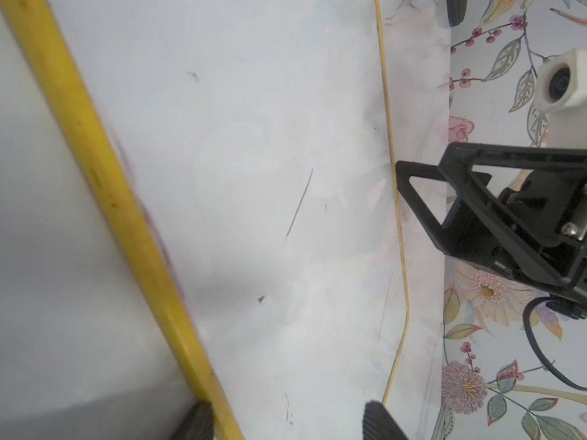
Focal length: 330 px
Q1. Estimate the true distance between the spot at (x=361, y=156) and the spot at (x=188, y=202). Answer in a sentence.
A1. It's about 0.131 m.

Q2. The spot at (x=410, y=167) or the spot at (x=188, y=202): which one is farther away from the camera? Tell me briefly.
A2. Probably the spot at (x=410, y=167).

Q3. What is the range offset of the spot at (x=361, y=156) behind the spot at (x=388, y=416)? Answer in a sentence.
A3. My estimate is 0.110 m.

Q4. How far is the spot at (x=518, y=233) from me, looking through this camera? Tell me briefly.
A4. Estimated at 0.161 m.

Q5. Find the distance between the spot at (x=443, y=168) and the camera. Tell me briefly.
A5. 0.163 m or so.

